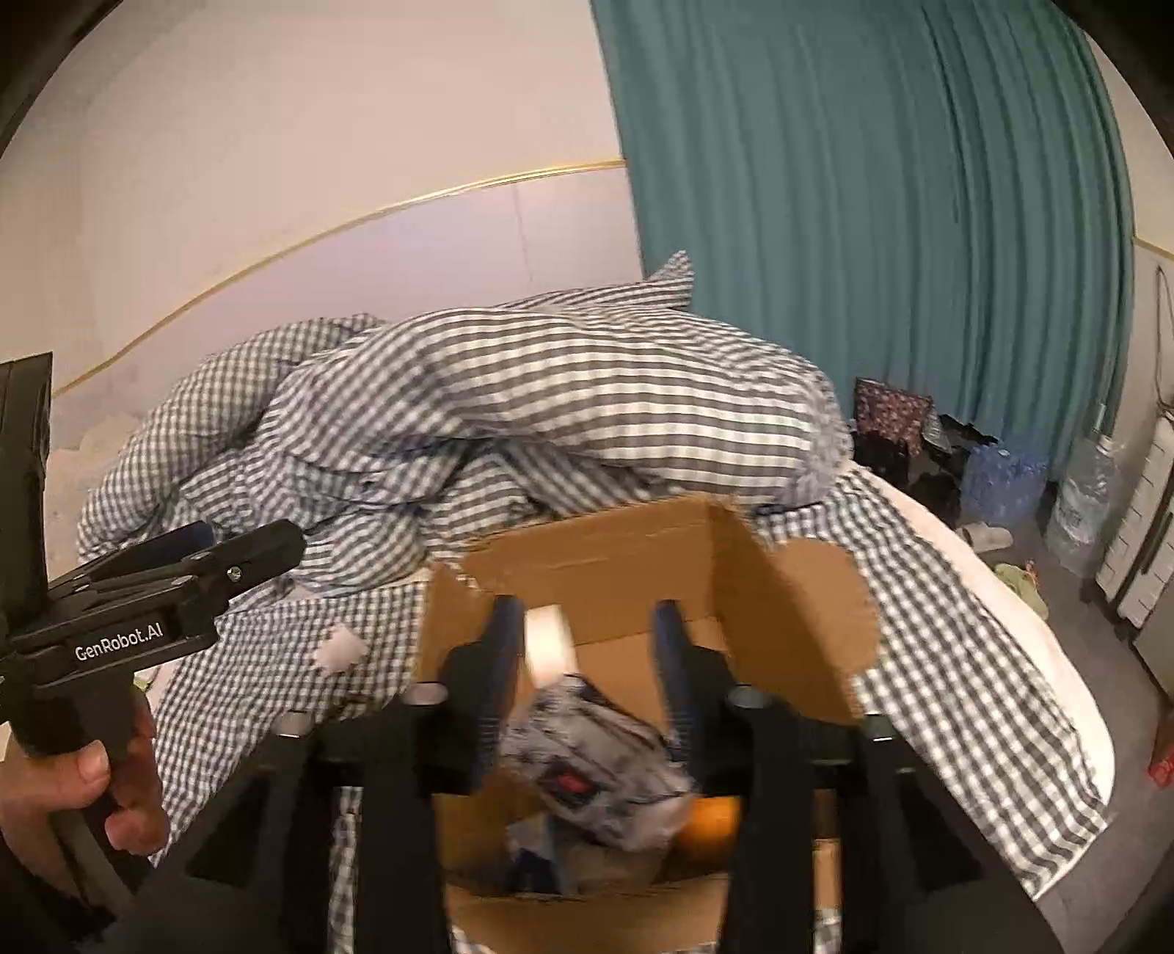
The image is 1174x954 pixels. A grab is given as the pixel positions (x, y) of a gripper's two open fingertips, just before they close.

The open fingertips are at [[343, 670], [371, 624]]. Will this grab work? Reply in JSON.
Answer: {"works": false, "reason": "slips"}

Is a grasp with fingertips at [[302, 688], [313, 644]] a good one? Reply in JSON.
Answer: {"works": false, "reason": "misses"}

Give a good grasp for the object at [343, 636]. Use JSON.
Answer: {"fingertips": [[314, 671], [368, 638]]}

